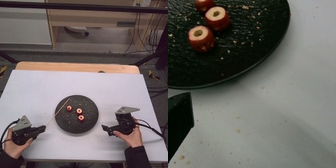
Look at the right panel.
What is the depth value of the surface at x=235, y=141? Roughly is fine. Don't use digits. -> Fourteen centimetres.
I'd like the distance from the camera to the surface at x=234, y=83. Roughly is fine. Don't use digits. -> Seventeen centimetres.
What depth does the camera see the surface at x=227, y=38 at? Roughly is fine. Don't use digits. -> Nineteen centimetres.
